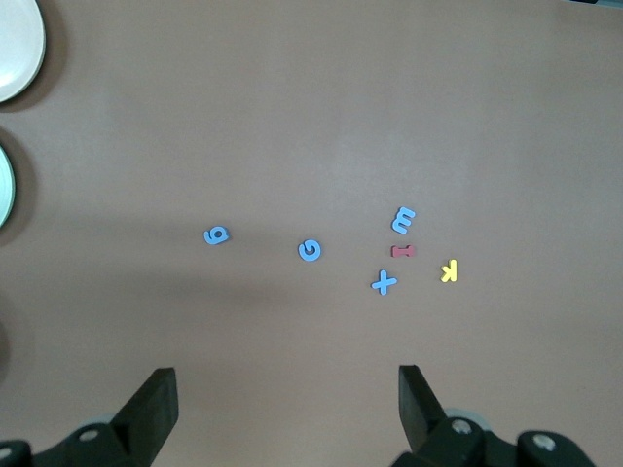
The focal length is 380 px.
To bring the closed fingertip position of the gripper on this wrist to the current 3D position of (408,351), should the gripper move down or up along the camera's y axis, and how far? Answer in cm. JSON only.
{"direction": "down", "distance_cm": 12.2}

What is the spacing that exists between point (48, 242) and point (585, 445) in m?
0.899

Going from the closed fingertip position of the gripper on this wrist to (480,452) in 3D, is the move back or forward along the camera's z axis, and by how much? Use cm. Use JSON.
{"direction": "back", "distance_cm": 6.8}

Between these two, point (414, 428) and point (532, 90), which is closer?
point (414, 428)

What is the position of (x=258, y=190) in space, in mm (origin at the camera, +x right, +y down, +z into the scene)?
(-81, -66, 558)

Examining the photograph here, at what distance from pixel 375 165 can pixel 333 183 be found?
0.067 metres

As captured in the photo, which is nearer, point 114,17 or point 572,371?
point 114,17

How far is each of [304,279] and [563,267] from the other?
39.8cm

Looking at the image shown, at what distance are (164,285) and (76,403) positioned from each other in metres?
0.236

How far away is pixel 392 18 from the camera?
53.8 cm

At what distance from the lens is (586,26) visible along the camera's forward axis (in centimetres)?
54.1

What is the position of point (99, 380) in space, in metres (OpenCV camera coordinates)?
(-0.332, 0.227, 0.580)

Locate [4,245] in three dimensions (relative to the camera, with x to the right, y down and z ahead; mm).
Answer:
(-464, 16, 559)

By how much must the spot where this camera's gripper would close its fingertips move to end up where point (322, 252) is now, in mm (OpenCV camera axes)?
(25, -34, 404)

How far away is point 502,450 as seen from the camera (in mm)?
101

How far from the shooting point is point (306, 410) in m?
0.590

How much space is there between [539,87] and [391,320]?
0.410 metres

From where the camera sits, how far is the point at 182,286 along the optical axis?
1.867 feet

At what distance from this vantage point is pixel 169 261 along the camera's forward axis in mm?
565

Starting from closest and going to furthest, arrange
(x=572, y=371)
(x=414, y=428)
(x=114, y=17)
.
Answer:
(x=414, y=428) → (x=114, y=17) → (x=572, y=371)

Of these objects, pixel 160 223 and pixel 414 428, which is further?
pixel 160 223

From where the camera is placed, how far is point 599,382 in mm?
592

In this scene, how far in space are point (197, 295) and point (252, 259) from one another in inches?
3.99

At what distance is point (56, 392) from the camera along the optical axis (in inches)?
22.86

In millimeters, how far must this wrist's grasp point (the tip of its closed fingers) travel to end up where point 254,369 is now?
452

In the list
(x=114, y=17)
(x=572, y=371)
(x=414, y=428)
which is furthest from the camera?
(x=572, y=371)

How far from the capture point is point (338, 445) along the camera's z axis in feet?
1.958
